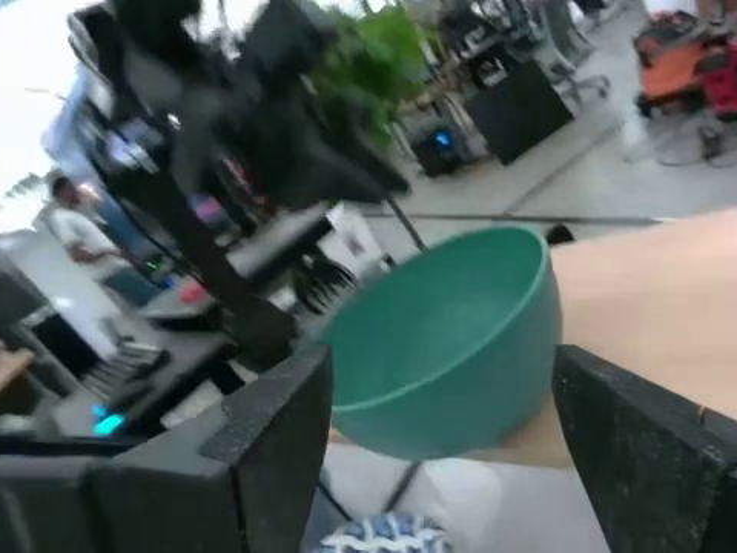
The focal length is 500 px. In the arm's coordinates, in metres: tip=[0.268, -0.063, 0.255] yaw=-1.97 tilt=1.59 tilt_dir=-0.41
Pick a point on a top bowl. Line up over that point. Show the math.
Top bowl: pixel (442, 337)
Going straight down, the gripper lands: below the image
Error right in the image: about -0.031 m
Error up in the image: about 0.193 m
Image right, in the arm's axes = (cos(yaw), sin(yaw)) = (cos(-1.97), sin(-1.97)) = (-0.389, -0.921)
Image up, in the arm's axes = (-sin(yaw), cos(yaw)) = (0.921, -0.389)
Move = error right * image right + error up * image up = -0.031 * (-0.389, -0.921) + 0.193 * (0.921, -0.389) = (0.190, -0.047) m
Target = tip + move = (0.268, -0.063) + (0.190, -0.047) = (0.458, -0.110) m
Length of the move = sqrt(0.190^2 + (-0.047)^2) = 0.196 m
Lined up before moving (within 0.02 m)? 0.196 >= 0.02, so no
